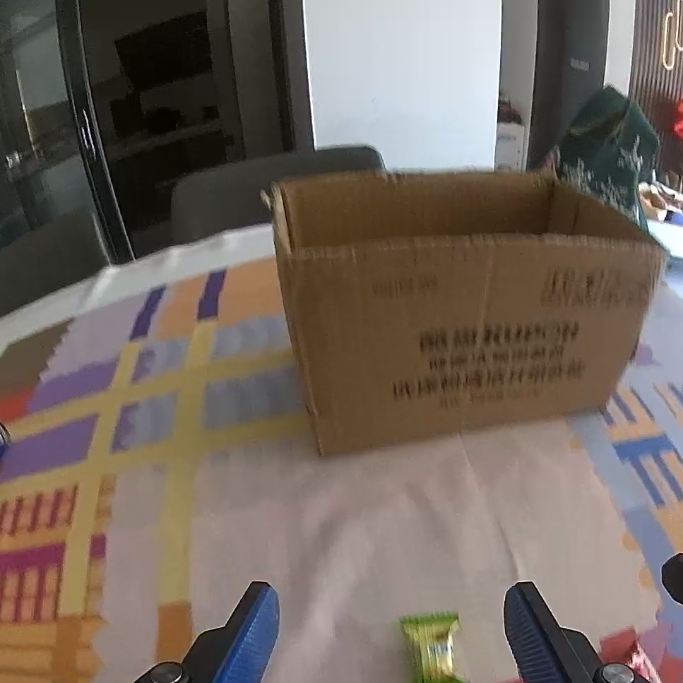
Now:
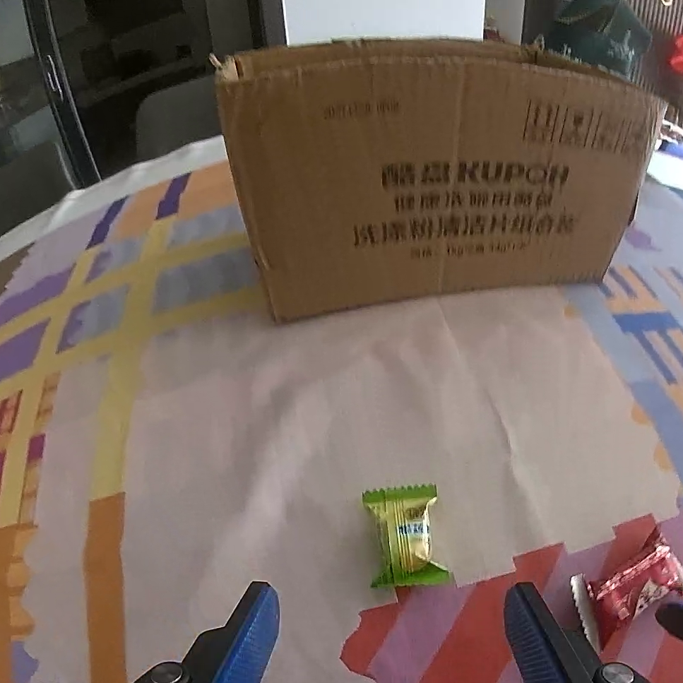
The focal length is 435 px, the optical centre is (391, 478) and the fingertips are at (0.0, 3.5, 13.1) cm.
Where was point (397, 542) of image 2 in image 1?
[428, 658]
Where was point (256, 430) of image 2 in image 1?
[309, 559]
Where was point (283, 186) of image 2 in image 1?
[336, 353]
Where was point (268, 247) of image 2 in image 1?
[318, 399]
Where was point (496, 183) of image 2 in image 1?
[516, 342]
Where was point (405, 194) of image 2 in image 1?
[438, 356]
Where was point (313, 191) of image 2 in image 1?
[361, 356]
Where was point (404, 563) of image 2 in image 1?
[432, 675]
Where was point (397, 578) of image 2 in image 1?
out of view
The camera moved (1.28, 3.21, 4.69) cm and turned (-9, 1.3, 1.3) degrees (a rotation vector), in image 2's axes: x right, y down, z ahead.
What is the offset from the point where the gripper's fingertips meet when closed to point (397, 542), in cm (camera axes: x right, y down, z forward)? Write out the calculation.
Match in image 1: (428, 658)
Lens distortion: too large to triangulate
Estimated depth: about 16.4 cm
Right of the camera = (x - centre x) * depth / focal length = (397 - 391) * 16.4 / 435 = 0.2 cm
Down from the camera = (y - centre y) * depth / focal length = (542 - 478) * 16.4 / 435 = 2.4 cm
Offset = (right, down, depth) - fingertips = (0.2, 2.4, 16.4) - (0.0, 3.5, 13.1) = (0.2, -1.1, 3.3) cm
Would the fingertips close on that exact spot? no
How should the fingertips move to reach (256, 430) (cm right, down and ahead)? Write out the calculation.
Match in image 1: (309, 559)
Lens distortion: too large to triangulate
Estimated depth: about 20.6 cm
Right of the camera: about -6.6 cm
Down from the camera: about -2.3 cm
Offset = (right, down, depth) - fingertips = (-6.6, -2.3, 20.6) - (0.0, 3.5, 13.1) = (-6.6, -5.8, 7.5) cm
Would the fingertips close on that exact spot? no
